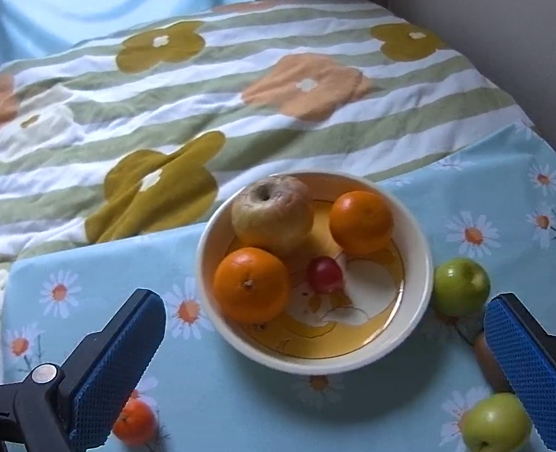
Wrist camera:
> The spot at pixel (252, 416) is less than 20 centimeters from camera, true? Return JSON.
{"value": false}
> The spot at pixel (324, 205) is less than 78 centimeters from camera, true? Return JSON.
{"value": true}
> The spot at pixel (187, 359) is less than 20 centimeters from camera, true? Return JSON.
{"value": false}
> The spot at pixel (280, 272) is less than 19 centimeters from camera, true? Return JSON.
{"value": false}
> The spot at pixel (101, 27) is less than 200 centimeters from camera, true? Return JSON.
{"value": true}
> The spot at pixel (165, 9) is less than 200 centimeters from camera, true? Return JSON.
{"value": true}
